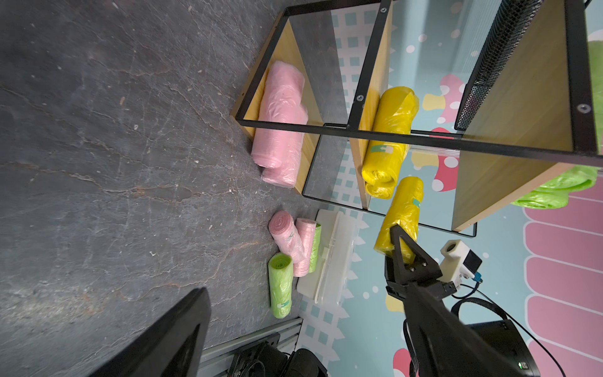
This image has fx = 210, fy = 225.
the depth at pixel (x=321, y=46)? 20.2 in
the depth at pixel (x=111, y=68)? 6.6 in
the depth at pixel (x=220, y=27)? 9.9 in
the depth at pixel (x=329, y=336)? 28.1 in
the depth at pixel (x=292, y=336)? 26.7 in
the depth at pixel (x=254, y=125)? 10.8 in
